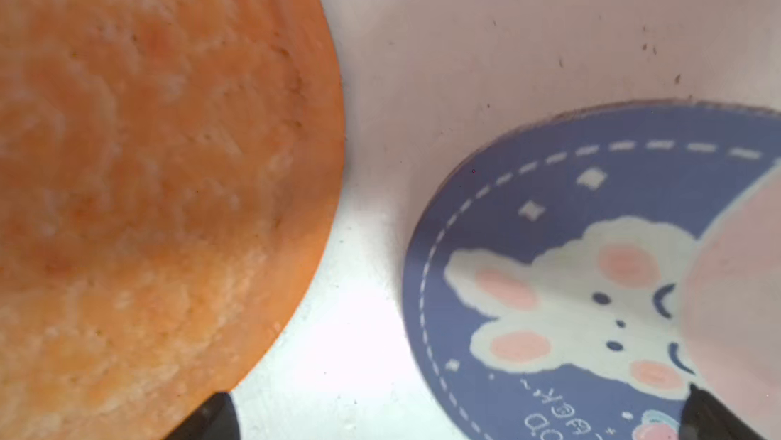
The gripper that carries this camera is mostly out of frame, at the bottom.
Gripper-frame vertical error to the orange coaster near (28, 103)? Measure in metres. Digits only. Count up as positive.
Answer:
0.036
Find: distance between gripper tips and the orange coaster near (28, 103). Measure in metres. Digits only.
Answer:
0.150
